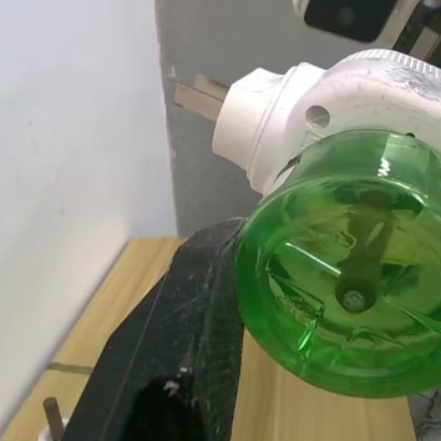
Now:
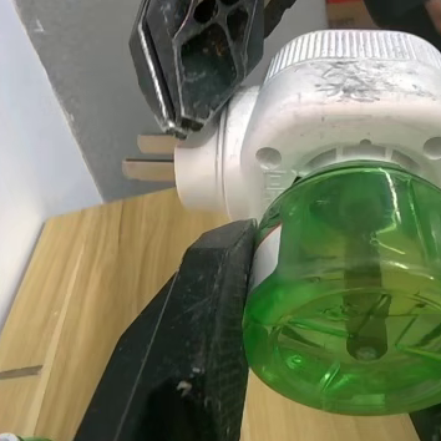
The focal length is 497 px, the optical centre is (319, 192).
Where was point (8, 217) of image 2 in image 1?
[104, 228]
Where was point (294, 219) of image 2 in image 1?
moved
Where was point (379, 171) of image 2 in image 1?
moved
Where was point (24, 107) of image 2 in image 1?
[141, 137]
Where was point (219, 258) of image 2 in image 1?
on the gripper
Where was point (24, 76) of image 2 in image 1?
[149, 111]
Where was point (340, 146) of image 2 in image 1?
moved
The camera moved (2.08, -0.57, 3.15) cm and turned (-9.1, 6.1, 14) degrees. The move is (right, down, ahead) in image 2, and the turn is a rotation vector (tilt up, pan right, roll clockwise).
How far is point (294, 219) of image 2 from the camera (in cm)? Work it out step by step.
Match in image 1: it moved, so can't triangulate
Estimated depth ~ 8.3 cm
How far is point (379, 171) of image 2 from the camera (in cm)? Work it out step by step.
Match in image 1: it moved, so can't triangulate
Estimated depth ~ 8.4 cm
